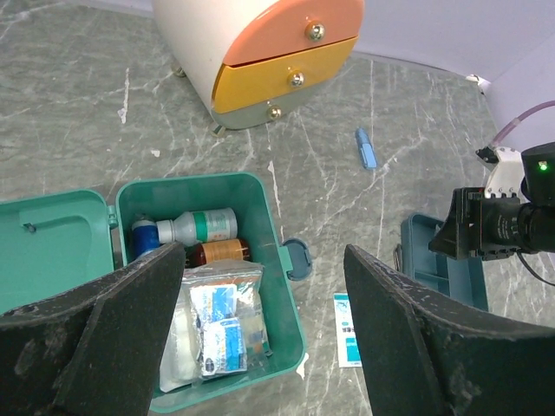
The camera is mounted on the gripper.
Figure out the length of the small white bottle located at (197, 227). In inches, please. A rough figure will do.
approx. 4 in
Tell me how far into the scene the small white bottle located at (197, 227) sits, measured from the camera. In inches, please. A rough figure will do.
approx. 17 in
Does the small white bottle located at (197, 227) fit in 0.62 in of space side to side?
no
